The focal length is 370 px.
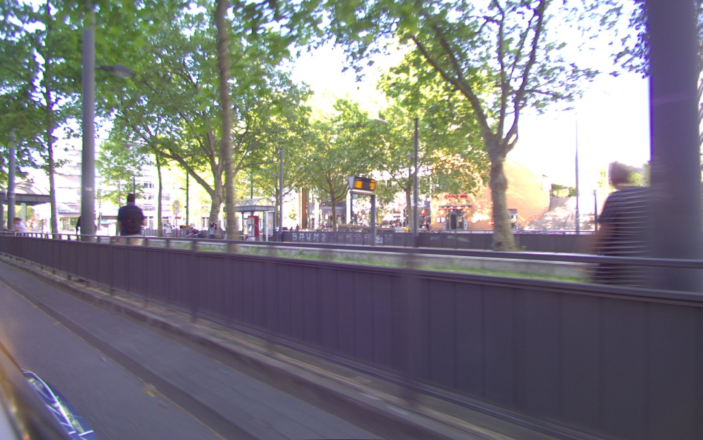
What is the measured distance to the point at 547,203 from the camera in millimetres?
63654

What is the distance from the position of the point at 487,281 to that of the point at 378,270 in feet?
10.6

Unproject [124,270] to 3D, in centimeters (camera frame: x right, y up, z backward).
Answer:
(-334, -75, -551)

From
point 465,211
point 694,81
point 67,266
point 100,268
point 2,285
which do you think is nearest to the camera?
point 694,81

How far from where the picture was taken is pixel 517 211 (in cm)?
5695

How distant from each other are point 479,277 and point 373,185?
9.38m

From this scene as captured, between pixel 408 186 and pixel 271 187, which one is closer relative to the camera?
pixel 408 186

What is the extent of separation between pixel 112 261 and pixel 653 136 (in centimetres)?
686

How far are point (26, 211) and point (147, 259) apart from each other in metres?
16.3

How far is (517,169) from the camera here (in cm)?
5710

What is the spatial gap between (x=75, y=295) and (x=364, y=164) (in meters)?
29.8

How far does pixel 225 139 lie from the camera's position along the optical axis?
467 centimetres

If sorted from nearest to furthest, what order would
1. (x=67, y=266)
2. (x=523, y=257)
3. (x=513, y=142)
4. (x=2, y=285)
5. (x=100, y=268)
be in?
(x=100, y=268)
(x=67, y=266)
(x=2, y=285)
(x=523, y=257)
(x=513, y=142)

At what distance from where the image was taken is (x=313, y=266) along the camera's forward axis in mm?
12742

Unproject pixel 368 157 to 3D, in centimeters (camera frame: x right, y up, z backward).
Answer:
(208, 550, -3400)

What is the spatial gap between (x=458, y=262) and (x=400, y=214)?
181ft

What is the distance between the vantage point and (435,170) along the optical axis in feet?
120

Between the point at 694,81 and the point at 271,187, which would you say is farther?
the point at 271,187

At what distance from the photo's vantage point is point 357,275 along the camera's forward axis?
10157mm

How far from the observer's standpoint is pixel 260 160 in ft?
115

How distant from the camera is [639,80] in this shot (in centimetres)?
181

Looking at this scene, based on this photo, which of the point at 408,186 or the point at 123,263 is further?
the point at 408,186

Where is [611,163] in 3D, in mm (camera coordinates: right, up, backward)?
(2010, 408, -2768)
